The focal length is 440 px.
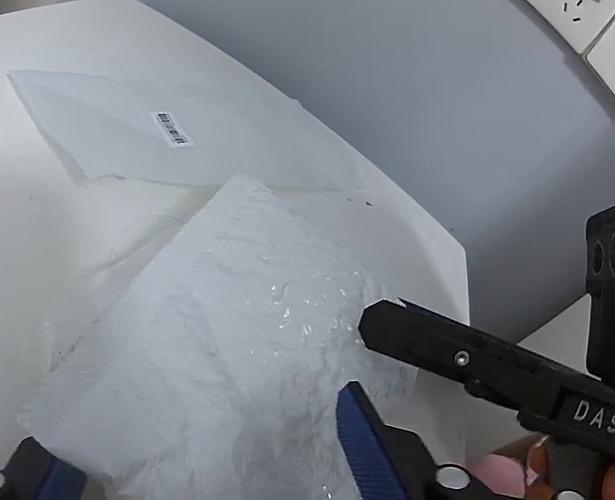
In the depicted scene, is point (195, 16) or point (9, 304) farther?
point (195, 16)

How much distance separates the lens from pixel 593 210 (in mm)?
339

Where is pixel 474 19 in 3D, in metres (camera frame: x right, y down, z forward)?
(0.137, -0.179, 0.293)

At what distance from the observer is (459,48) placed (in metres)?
0.306

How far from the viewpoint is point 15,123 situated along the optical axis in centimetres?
14.8

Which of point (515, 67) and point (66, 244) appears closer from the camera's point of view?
point (66, 244)

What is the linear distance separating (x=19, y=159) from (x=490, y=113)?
0.325m

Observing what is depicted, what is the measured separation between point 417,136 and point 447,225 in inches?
3.19

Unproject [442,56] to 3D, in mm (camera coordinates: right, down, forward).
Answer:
(111, -151, 312)

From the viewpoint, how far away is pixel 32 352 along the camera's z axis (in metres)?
0.104

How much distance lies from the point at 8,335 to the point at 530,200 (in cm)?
37.9

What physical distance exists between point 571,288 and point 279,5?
1.178 feet

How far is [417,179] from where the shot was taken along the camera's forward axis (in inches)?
14.14

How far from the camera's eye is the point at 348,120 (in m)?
0.347

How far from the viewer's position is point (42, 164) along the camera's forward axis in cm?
14.4

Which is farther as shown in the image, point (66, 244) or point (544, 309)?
point (544, 309)

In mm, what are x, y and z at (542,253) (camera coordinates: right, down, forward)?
(219, -2, 367)

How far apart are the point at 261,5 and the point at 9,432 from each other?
13.15 inches

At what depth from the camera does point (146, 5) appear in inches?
12.55

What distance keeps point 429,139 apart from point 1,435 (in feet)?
1.121

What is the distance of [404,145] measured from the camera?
349 mm
